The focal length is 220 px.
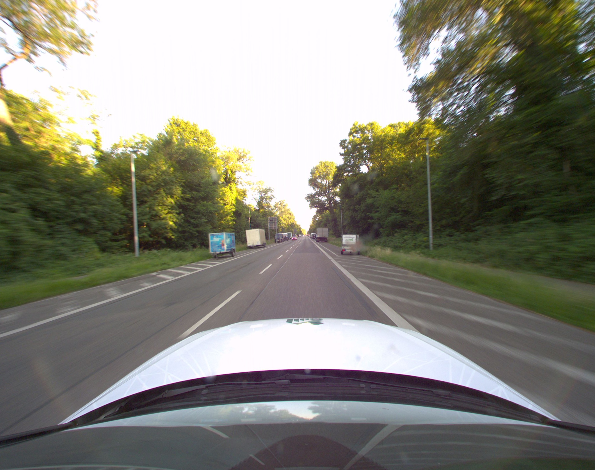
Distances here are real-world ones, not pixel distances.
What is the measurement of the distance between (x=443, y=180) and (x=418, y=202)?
14.5 feet

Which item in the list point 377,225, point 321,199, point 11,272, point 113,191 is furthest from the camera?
point 321,199

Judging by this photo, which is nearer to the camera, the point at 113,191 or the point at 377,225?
the point at 113,191

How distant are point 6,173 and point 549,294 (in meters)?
22.3

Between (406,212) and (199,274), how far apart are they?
25.4m

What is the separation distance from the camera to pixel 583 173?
40.0ft

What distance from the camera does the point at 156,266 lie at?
519 inches

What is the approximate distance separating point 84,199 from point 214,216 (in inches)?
587

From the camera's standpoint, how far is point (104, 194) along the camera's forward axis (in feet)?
54.5

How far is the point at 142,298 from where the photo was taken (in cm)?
619

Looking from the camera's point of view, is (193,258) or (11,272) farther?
(193,258)

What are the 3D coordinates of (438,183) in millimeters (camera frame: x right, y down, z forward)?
(10022, -3679, 16359)

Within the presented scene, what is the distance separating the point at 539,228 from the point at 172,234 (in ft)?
90.0

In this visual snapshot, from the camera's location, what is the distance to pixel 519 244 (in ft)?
32.5

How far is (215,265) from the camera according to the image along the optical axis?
13545 mm

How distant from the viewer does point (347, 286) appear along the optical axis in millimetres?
6650

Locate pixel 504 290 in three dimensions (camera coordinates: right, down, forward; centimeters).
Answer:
(474, 130, 521)

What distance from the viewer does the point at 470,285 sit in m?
6.56

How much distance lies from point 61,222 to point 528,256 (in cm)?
2463

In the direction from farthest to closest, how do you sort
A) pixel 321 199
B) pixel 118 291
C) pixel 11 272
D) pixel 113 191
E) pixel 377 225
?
1. pixel 321 199
2. pixel 377 225
3. pixel 113 191
4. pixel 11 272
5. pixel 118 291

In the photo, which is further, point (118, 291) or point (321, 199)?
point (321, 199)

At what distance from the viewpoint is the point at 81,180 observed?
54.4ft

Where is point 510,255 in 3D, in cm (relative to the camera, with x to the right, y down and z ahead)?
(913, 94, 975)
